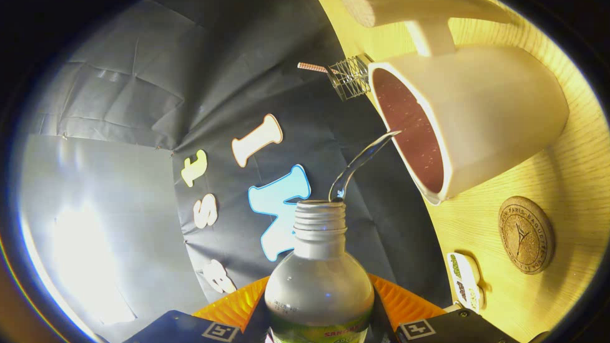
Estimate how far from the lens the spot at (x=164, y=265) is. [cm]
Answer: Close to 105.9 centimeters.
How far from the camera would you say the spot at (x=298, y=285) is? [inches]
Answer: 3.4 inches, roughly.
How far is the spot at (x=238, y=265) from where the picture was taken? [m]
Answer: Depth: 0.809 meters.
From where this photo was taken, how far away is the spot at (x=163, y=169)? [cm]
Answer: It's roughly 132.8 centimeters from the lens.
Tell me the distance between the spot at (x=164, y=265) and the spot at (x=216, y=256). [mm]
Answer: The distance is about 637 millimeters.
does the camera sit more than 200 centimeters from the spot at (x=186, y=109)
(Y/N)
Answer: N.
